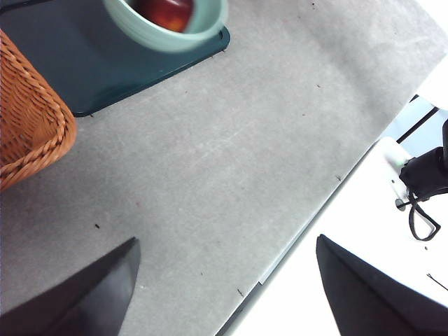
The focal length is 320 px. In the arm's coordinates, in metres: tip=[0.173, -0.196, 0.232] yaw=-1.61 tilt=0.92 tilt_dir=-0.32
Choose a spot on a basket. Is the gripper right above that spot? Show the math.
Basket: pixel (38, 124)
Where the gripper would land: (154, 305)
Offset right in the image ≈ -0.126 m
Offset up in the image ≈ 0.141 m
Image right, in the arm's axes = (cos(yaw), sin(yaw)) = (cos(-1.61), sin(-1.61)) = (-0.039, -0.999)
Image up, in the arm's axes = (-sin(yaw), cos(yaw)) = (0.999, -0.039)
Move = offset right × image right + offset up × image up = -0.126 × (-0.039, -0.999) + 0.141 × (0.999, -0.039) = (0.146, 0.120) m
Target = tip + move = (0.173, -0.196) + (0.146, 0.120) = (0.319, -0.076) m
Distance to move = √(0.146² + 0.120²) = 0.189 m
Lined up (within 0.02 m)? 0.189 ≥ 0.02, so no
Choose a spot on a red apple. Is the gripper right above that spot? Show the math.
Red apple: pixel (171, 14)
Where the gripper would land: (154, 305)
Offset right in the image ≈ -0.023 m, after correcting for the viewing angle (in raw pixels, the point is right of the landing spot)
Offset up in the image ≈ 0.314 m
Image right, in the arm's axes = (cos(yaw), sin(yaw)) = (cos(-1.61), sin(-1.61)) = (-0.039, -0.999)
Image up, in the arm's axes = (-sin(yaw), cos(yaw)) = (0.999, -0.039)
Move = offset right × image right + offset up × image up = -0.023 × (-0.039, -0.999) + 0.314 × (0.999, -0.039) = (0.315, 0.011) m
Target = tip + move = (0.173, -0.196) + (0.315, 0.011) = (0.488, -0.185) m
Distance to move = √(0.315² + 0.011²) = 0.315 m
Lined up (within 0.02 m)? 0.315 ≥ 0.02, so no
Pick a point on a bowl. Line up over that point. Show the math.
Bowl: pixel (208, 17)
Where the gripper would land: (154, 305)
Offset right in the image ≈ 0.020 m
Offset up in the image ≈ 0.313 m
Image right, in the arm's axes = (cos(yaw), sin(yaw)) = (cos(-1.61), sin(-1.61)) = (-0.039, -0.999)
Image up, in the arm's axes = (-sin(yaw), cos(yaw)) = (0.999, -0.039)
Move = offset right × image right + offset up × image up = 0.020 × (-0.039, -0.999) + 0.313 × (0.999, -0.039) = (0.312, -0.032) m
Target = tip + move = (0.173, -0.196) + (0.312, -0.032) = (0.485, -0.228) m
Distance to move = √(0.312² + (-0.032)²) = 0.314 m
Already lined up (within 0.02 m)? 0.314 ≥ 0.02, so no
